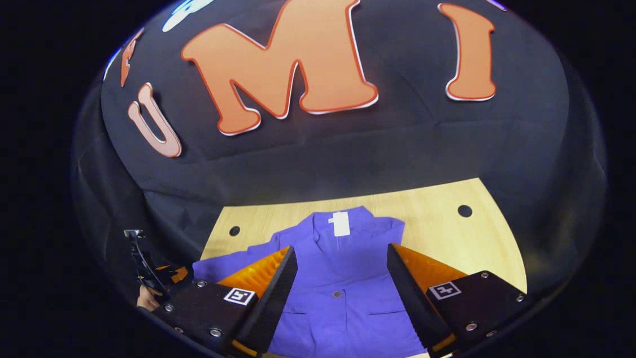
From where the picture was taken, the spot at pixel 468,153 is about 40.8 cm away.
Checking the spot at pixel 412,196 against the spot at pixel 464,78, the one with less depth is the spot at pixel 464,78.
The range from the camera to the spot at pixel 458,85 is 25.0 cm.
